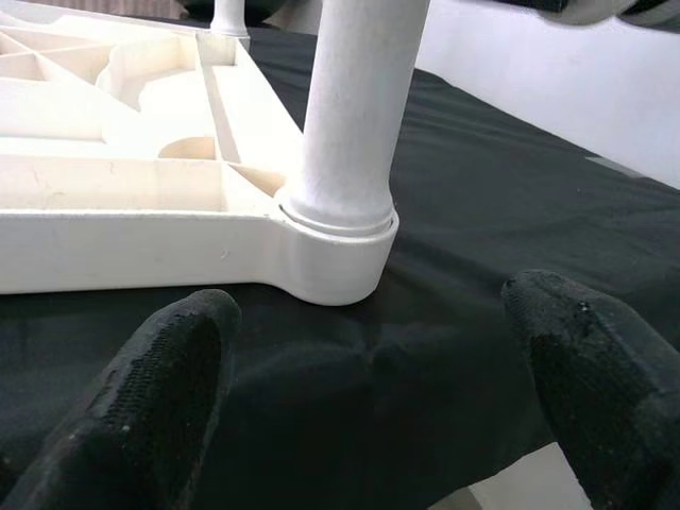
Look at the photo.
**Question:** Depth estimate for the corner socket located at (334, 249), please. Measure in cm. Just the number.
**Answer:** 17.5

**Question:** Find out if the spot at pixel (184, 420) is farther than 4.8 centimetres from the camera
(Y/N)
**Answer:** Y.

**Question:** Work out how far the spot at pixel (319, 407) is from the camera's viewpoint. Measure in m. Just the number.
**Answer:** 0.163

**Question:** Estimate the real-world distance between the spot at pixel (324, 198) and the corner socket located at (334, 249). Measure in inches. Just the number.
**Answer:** 0.8

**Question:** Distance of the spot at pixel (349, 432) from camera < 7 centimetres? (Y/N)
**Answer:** N.

